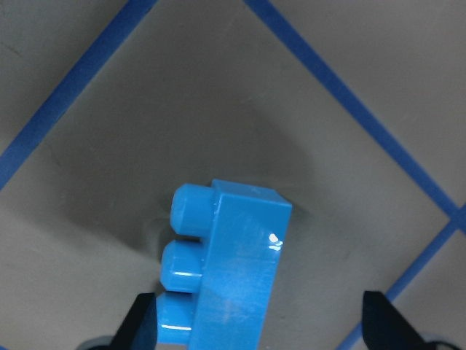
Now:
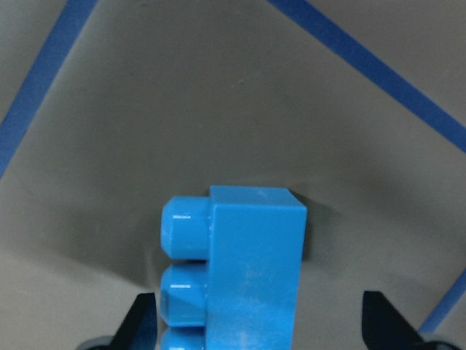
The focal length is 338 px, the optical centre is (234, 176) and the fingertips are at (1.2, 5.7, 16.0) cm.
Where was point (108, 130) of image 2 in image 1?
[135, 121]
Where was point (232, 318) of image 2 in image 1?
[221, 288]
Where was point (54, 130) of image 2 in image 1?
[89, 114]
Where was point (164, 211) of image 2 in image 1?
[175, 194]
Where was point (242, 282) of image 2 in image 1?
[234, 258]
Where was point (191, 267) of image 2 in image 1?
[191, 244]
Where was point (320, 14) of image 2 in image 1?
[318, 56]
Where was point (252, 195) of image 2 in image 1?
[247, 190]
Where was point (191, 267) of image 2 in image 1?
[190, 243]
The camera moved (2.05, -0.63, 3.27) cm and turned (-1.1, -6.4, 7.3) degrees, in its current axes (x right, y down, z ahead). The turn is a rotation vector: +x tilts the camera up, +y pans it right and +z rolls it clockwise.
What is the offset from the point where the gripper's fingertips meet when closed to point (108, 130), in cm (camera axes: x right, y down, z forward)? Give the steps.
In image 1: (135, 121)
Lens distortion: small
With the camera's turn undone = (135, 121) rotated by (1.1, 6.4, -7.3) degrees = (168, 126)
Shift in x = 168 − 108 = 60 px
Pixels from centre = 168 − 234 = -66 px
Depth = (focal length × move right − pixels from centre × move ahead) / shift = (338 × 2.05 − (-66) × 3.27) / 60 = (692.9 − (-215.82)) / 60 = 908.72 / 60 = 15.1 cm
Right of the camera = (x − centre x) × depth / focal length = (108 − 234) × 15.1 / 338 = -5.6 cm
Down from the camera = (y − centre y) × depth / focal length = (130 − 176) × 15.1 / 338 = -2.1 cm
Offset = (right, down, depth) − fingertips = (-5.6, -2.1, 15.1) − (1.2, 5.7, 16.0) = (-6.8, -7.8, -0.9) cm
Is that point where the fingertips would close? no
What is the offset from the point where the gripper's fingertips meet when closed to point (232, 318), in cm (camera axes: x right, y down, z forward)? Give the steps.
In image 1: (221, 288)
Lens distortion: small
With the camera's turn undone = (221, 288) rotated by (1.1, 6.4, -7.3) degrees = (273, 280)
Shift in x = 273 − 232 = 41 px
Pixels from centre = 273 − 234 = 39 px
Depth = (focal length × move right − pixels from centre × move ahead) / shift = (338 × 2.05 − 39 × 3.27) / 41 = (692.9 − 127.53) / 41 = 565.37 / 41 = 13.8 cm
Right of the camera = (x − centre x) × depth / focal length = (232 − 234) × 13.8 / 338 = -0.1 cm
Down from the camera = (y − centre y) × depth / focal length = (318 − 176) × 13.8 / 338 = 5.8 cm
Offset = (right, down, depth) − fingertips = (-0.1, 5.8, 13.8) − (1.2, 5.7, 16.0) = (-1.3, 0.1, -2.2) cm
Is that point where the fingertips would close? yes
